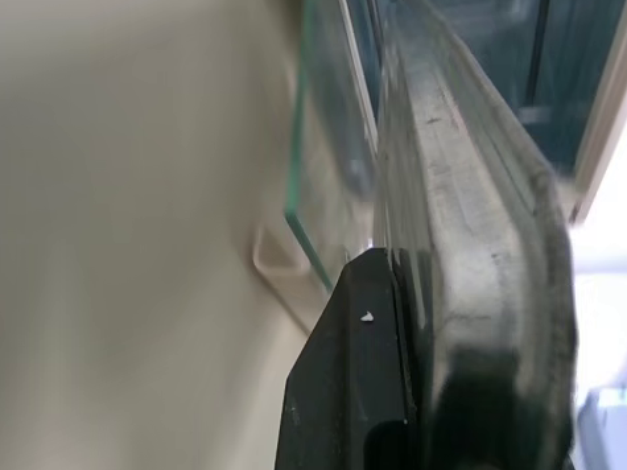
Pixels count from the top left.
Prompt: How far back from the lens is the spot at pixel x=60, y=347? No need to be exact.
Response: 11 cm

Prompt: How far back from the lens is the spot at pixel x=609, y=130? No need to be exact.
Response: 33 cm

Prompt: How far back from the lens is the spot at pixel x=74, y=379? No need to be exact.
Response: 11 cm

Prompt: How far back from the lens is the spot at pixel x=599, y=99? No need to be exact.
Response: 32 cm

